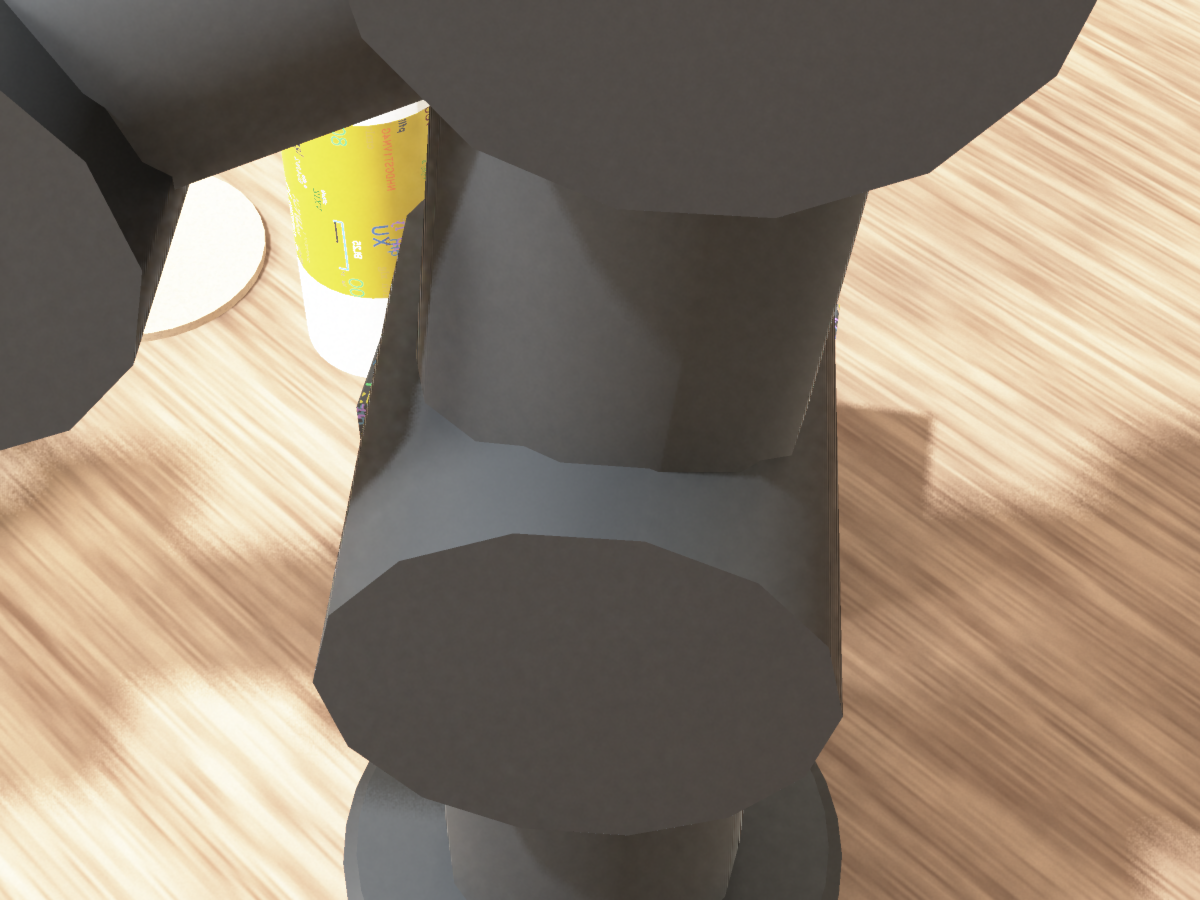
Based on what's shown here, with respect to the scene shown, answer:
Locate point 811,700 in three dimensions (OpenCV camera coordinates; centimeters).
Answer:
(4.1, 4.9, 37.6)

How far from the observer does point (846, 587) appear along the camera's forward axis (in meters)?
0.629

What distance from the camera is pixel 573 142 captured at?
0.902 feet

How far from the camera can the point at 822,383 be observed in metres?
0.406

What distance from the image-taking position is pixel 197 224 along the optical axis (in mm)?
737

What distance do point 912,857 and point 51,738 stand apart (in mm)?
261

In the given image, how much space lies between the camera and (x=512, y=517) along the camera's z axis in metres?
0.345

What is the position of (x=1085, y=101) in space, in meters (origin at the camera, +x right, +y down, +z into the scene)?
(0.200, -0.143, 0.796)

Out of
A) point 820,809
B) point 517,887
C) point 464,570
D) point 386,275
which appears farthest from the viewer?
point 386,275

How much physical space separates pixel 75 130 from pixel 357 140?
0.311m

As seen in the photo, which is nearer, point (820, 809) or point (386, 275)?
point (820, 809)

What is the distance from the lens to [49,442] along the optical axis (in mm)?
668

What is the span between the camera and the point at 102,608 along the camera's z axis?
24.48 inches

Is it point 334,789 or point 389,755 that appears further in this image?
point 334,789

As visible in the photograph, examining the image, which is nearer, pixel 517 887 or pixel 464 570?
pixel 464 570

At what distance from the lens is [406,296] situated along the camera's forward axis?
1.359ft

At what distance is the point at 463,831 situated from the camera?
486mm

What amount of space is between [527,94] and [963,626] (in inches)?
15.25

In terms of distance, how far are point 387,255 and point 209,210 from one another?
5.03 inches

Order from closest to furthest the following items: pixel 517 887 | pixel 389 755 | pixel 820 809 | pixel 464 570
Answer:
pixel 464 570 → pixel 389 755 → pixel 517 887 → pixel 820 809

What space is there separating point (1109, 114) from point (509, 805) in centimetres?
49.0

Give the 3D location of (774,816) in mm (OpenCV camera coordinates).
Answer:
(48, 101, 533)

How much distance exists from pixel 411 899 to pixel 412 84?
301 mm
